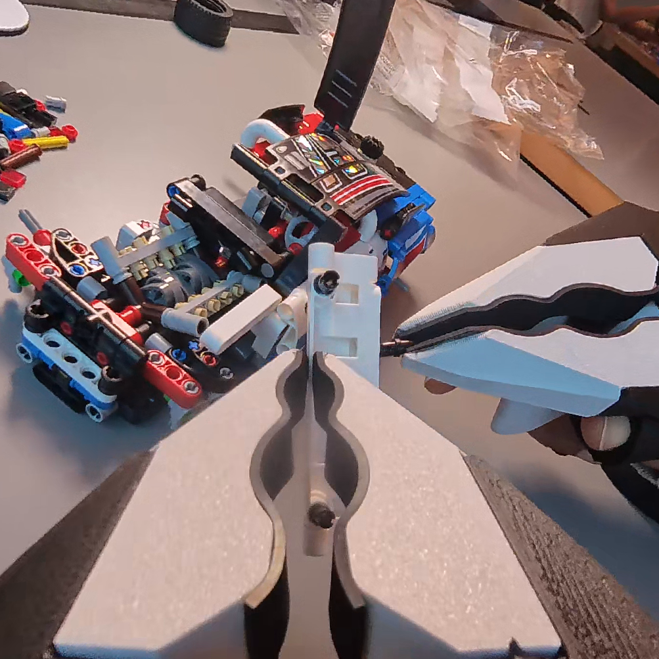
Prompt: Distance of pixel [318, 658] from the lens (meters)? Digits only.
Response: 0.161

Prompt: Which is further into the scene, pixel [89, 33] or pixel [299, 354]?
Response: pixel [89, 33]

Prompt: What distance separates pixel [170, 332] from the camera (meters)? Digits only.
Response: 0.196

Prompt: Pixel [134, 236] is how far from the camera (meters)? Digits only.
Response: 0.239

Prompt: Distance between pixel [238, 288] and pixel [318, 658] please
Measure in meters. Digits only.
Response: 0.139

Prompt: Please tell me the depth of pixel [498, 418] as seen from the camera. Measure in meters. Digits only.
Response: 0.197

